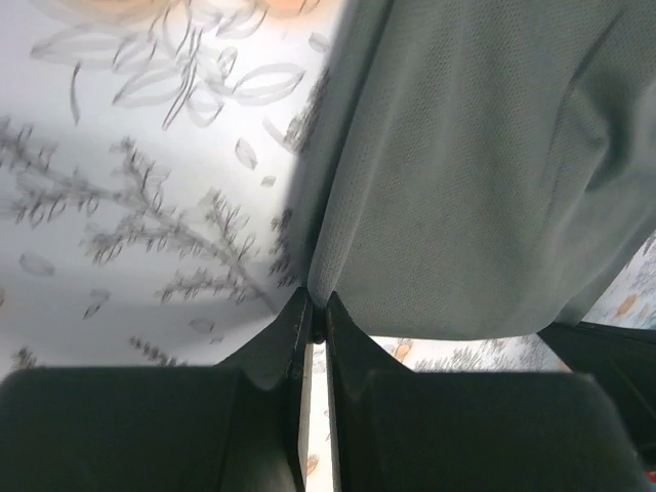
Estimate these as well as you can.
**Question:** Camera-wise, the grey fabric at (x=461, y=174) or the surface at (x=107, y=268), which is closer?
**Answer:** surface at (x=107, y=268)

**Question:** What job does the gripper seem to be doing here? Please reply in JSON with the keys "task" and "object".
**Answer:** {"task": "gripping the edge of a cloth, possibly to fold or move it", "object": "grey-green cloth"}

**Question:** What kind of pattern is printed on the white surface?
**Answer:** It has a botanical pattern of grey leafy sprigs and outlined leaves, with a few touches of orange.

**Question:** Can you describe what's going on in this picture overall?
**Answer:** Two dark gripper fingers reach in from the bottom and meet at the edge of a piece of grey-green cloth. The cloth lies in folds over a white surface printed with plant designs.

